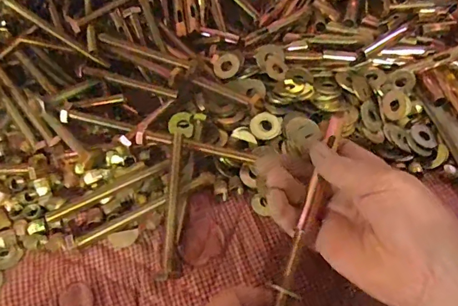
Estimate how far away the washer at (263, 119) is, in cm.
34.9
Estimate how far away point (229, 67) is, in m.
0.392
